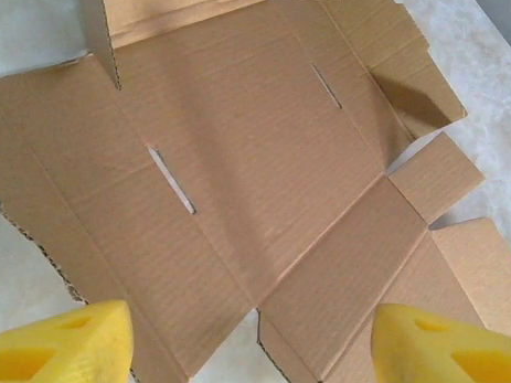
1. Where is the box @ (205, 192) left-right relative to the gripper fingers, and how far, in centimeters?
Left by 2.4 cm
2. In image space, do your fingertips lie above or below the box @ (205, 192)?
Below
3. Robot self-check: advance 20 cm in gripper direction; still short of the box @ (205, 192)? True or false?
False
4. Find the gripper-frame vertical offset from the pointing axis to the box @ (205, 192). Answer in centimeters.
Down by 4.0 cm
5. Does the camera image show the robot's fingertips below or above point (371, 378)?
Above
